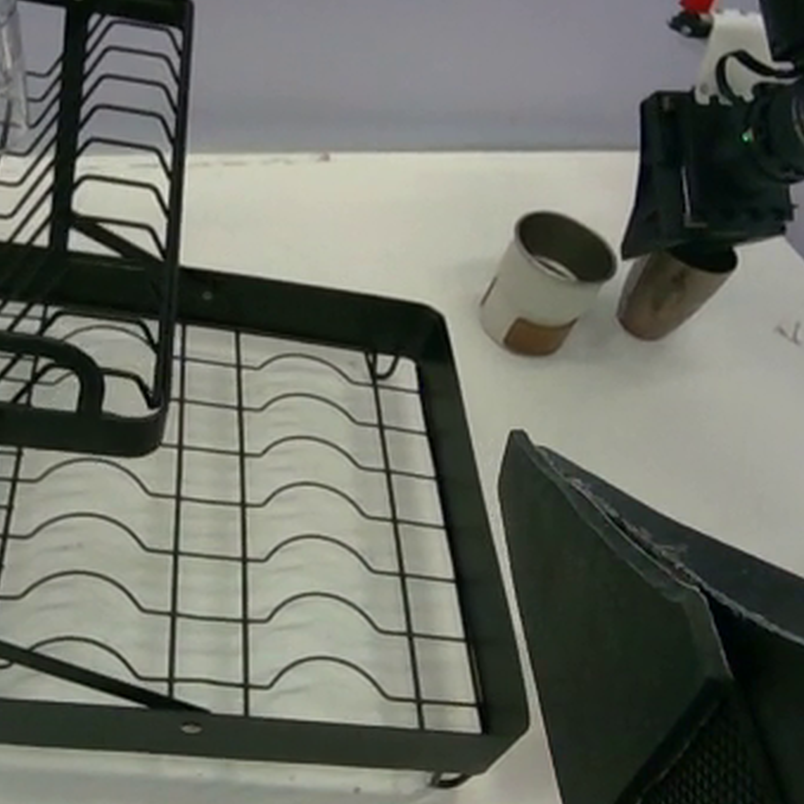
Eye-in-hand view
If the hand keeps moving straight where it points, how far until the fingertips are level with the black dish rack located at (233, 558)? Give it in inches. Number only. 6.8
